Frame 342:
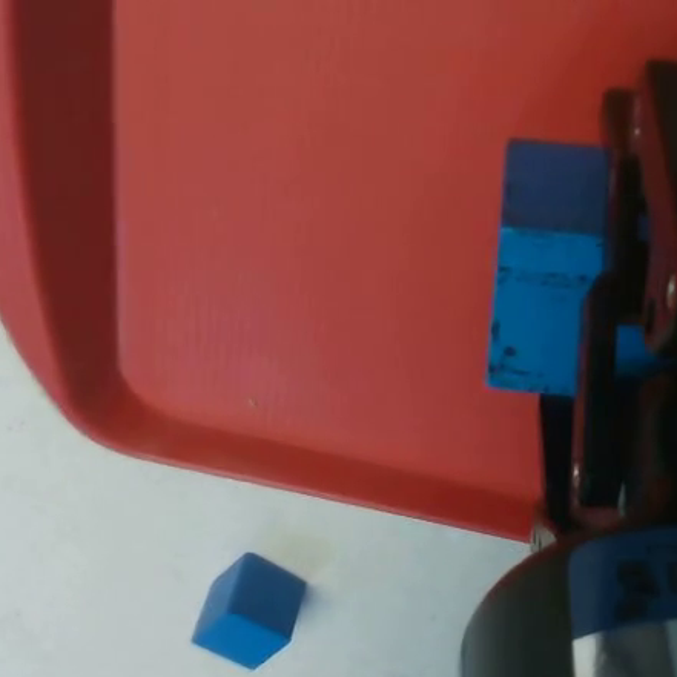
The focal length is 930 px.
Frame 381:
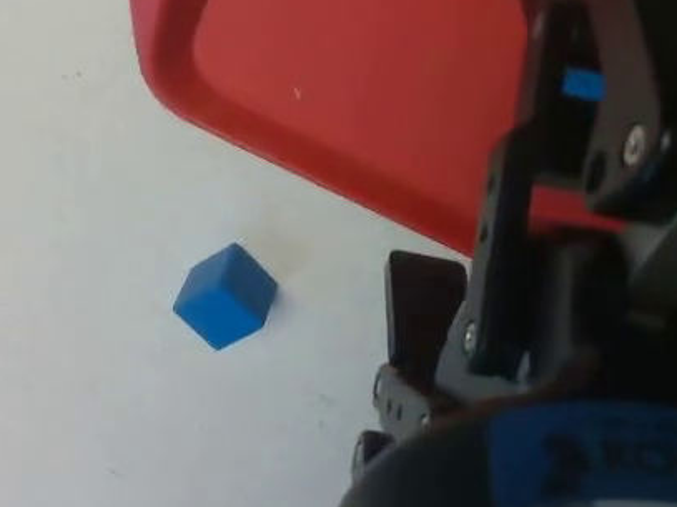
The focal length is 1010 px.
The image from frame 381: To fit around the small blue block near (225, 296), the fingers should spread 0.039 m.
